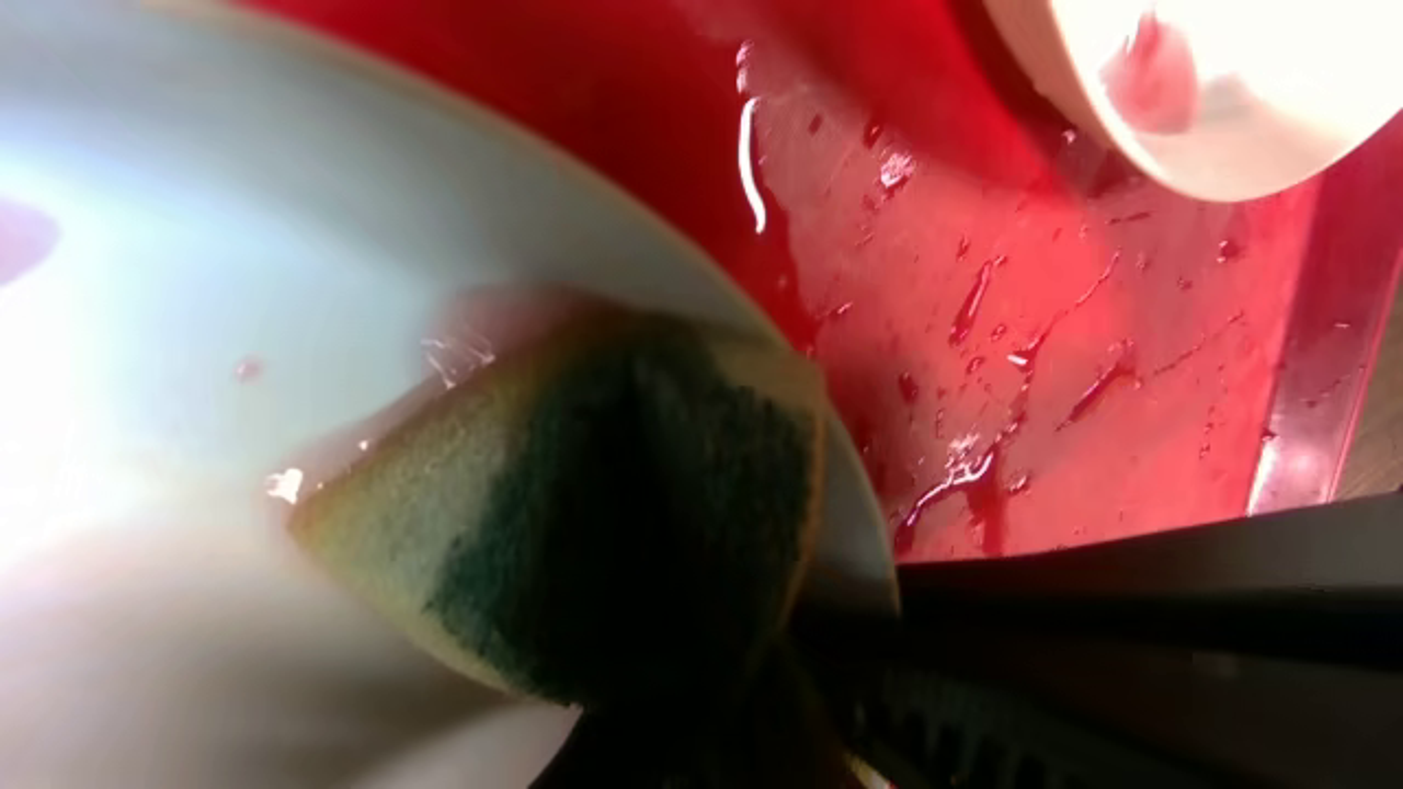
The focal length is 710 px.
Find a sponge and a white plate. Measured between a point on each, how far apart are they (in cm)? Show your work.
Sponge: at (566, 524), depth ≈ 7.3 cm
White plate: at (279, 196), depth ≈ 6.1 cm
Offset in the image plane ≈ 3.8 cm
Depth offset = 7.3 − 6.1 = 1.2 cm
Straight-line distance = √(offset in the image plane² + depth offset²) = √(3.8² + 1.2²) = 4.0 cm
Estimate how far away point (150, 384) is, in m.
0.060
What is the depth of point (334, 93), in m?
0.060
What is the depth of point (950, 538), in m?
0.136
